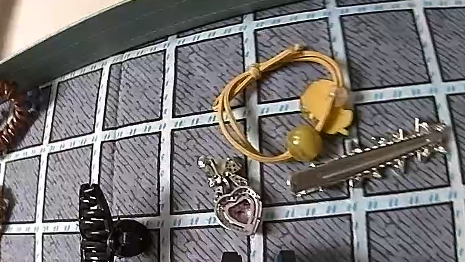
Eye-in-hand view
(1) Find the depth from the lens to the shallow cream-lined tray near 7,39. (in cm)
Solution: 21.4 cm.
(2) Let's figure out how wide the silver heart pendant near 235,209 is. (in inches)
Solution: 0.8 in.
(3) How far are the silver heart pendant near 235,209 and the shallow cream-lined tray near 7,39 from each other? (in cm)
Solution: 21.5 cm.
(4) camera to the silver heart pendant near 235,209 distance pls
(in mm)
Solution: 145 mm.
